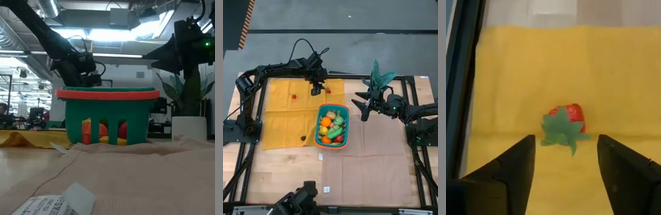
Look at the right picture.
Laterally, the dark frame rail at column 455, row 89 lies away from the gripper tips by 3.8 inches left.
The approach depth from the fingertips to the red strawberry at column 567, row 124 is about 1.7 inches.
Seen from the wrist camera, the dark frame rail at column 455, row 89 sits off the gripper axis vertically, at 0.5 inches up.
